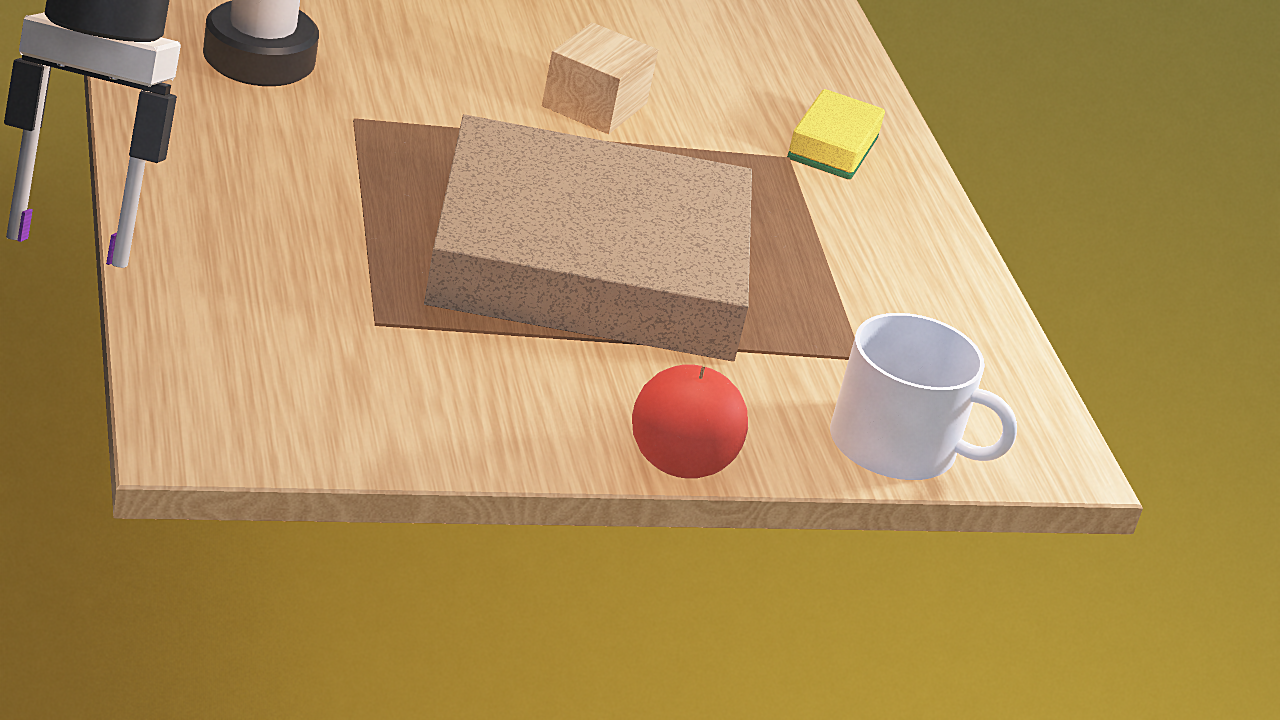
- Relative to the camera, is the mug at x=907, y=413 nearer than the sponge at x=836, y=134? Reply YES or NO.
- YES
- Relative to the camera, is the spot at x=1153, y=176 nearer than the block at x=599, y=77? Reply YES or NO.
- NO
- Relative to the camera, is the spot at x=852, y=701 nearer than the spot at x=860, y=114? Reply YES or NO.
- NO
- Is the spot at x=504, y=319 less than 4 m away from where the picture was taken? Reply YES or NO.
- YES
- 1 m — is the box at x=594, y=238 closer than that to the camera? Reply YES or NO.
- NO
- How long would a straight line from the spot at x=852, y=701 to the mug at x=907, y=413 be? Round it.
- Best guess: 0.8 m.
- Please report the distance between the lens and the spot at x=174, y=152. Round it.
- Approximately 2.0 m.
- Let me know the depth of the spot at x=621, y=292. Round it.
- Estimated at 1.8 m.
